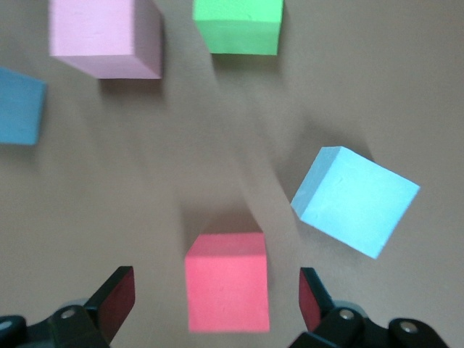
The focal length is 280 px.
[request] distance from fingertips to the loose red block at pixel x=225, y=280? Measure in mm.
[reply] ~46 mm
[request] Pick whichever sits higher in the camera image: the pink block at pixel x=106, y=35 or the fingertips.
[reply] the pink block at pixel x=106, y=35
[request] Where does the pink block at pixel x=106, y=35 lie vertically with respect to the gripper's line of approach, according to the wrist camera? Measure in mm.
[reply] up: 160 mm
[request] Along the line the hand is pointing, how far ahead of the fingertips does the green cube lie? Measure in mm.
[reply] ~48 mm
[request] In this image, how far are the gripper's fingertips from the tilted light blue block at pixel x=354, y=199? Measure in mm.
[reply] ~109 mm
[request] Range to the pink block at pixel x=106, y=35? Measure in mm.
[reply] ~201 mm
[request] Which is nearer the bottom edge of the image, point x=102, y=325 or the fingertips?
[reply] point x=102, y=325
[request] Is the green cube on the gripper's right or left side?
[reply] right
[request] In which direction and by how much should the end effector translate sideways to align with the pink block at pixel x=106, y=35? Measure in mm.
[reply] left: 82 mm
